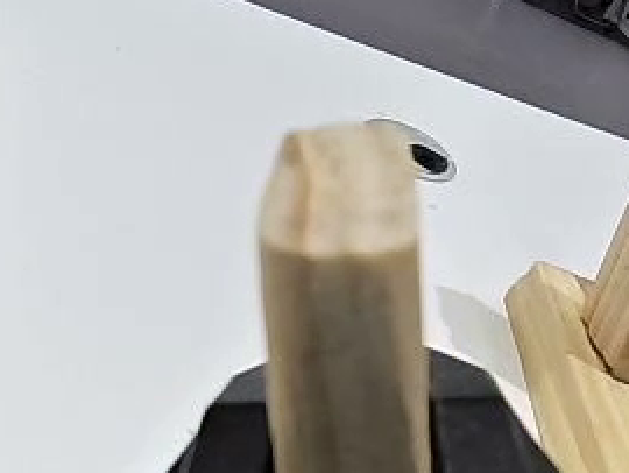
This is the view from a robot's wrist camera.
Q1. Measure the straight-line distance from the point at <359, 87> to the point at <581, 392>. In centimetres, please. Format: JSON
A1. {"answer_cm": 25.8}

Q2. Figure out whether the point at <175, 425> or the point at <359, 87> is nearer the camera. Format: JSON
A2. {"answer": "point at <175, 425>"}

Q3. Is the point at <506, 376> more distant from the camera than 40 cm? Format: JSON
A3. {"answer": false}

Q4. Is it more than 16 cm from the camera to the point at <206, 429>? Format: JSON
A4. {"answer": false}

